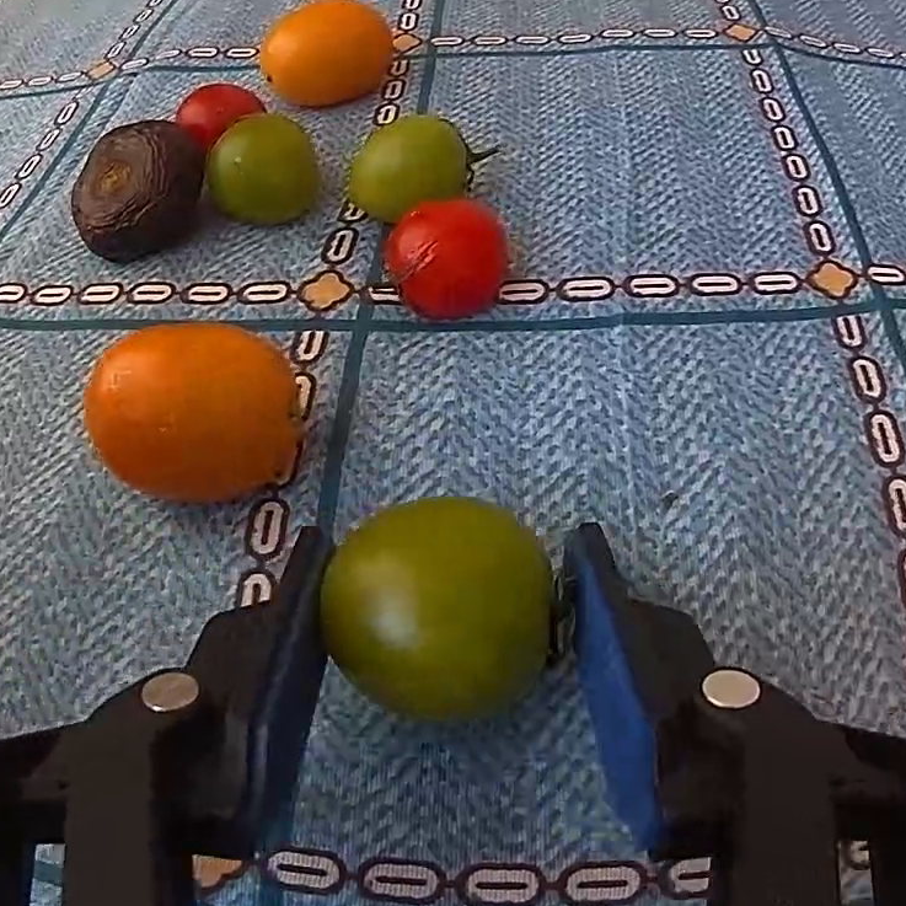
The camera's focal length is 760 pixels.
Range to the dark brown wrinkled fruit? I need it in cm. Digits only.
18.2
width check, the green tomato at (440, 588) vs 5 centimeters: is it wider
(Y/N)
N
